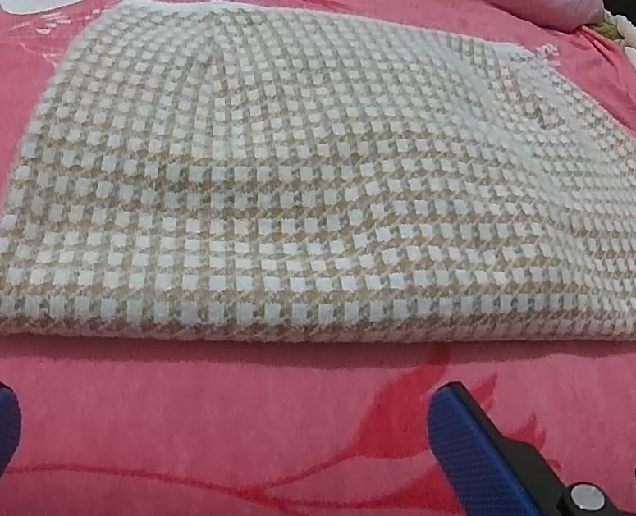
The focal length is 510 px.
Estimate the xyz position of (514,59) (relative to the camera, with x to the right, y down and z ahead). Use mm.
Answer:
(188, -178, 417)

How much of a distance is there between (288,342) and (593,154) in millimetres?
289

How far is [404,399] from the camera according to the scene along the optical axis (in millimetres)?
221

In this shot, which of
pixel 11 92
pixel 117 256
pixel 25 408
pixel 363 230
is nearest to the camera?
pixel 25 408

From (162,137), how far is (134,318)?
4.11 inches

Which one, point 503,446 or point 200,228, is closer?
point 503,446

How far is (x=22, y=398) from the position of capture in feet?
0.575

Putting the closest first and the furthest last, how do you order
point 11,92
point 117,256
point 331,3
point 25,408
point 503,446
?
point 503,446 → point 25,408 → point 117,256 → point 11,92 → point 331,3

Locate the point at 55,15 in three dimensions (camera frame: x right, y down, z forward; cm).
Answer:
(-26.2, -25.7, 43.0)

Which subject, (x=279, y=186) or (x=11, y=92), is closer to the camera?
(x=279, y=186)

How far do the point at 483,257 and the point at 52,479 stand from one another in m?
0.221

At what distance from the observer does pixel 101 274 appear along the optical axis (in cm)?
19.9

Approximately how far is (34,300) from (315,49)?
24.0 centimetres

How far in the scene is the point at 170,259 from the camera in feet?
0.703

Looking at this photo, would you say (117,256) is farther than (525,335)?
No

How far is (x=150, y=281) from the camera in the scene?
20.1 cm

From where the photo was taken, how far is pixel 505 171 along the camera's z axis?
283mm

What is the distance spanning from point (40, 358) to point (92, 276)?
43 mm

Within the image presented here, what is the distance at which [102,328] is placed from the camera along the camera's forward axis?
19.2 cm

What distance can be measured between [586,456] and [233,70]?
0.302 m

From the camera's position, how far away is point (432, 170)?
0.264 meters

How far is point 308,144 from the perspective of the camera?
0.873 ft

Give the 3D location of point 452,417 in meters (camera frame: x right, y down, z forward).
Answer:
(0.031, 0.034, 0.105)
